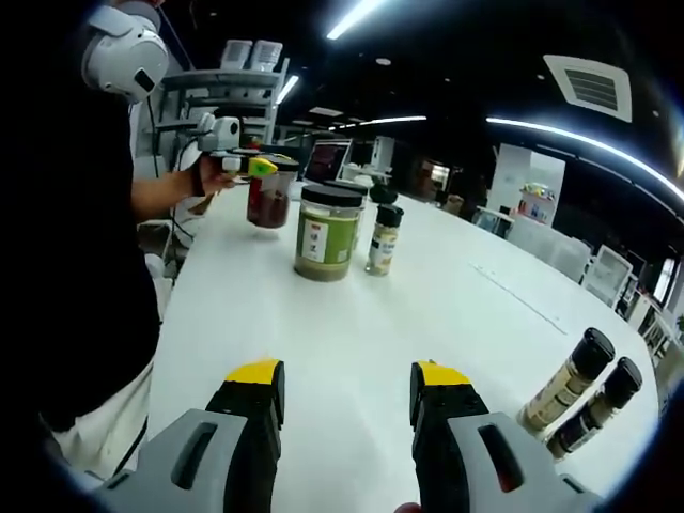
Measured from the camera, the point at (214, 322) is 198 mm away.
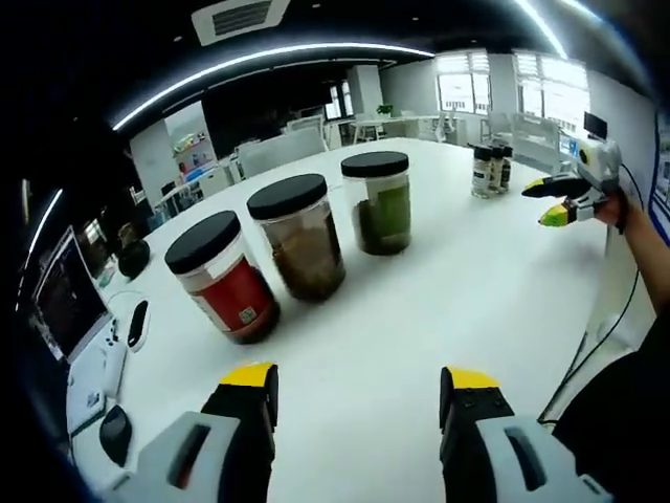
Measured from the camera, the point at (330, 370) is 182 mm away.
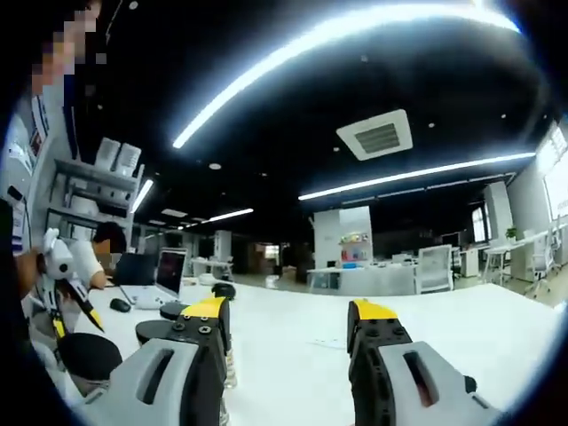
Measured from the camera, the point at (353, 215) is 4227 mm away.
